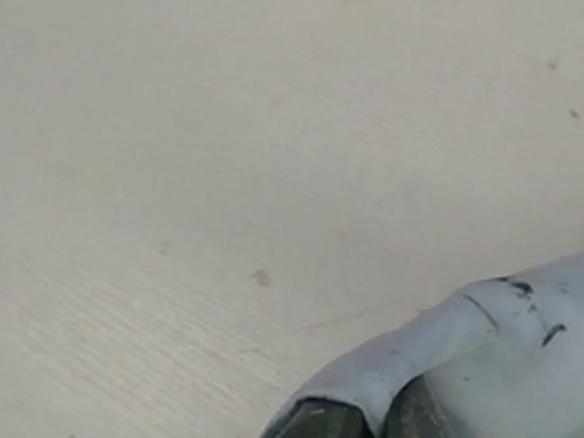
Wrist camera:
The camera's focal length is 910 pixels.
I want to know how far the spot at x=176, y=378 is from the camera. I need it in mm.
369
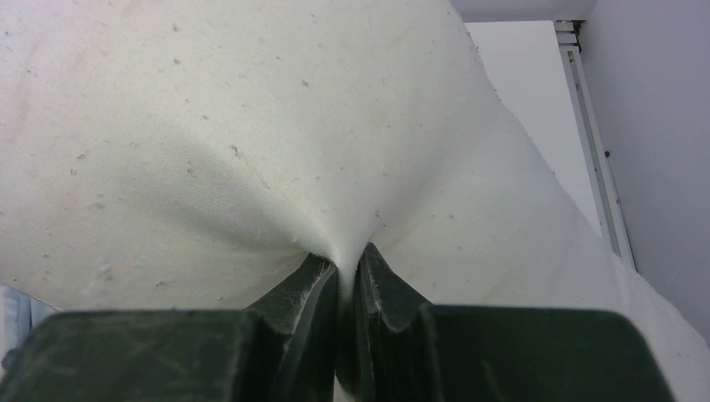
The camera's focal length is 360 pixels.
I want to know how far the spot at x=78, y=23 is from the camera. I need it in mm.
129
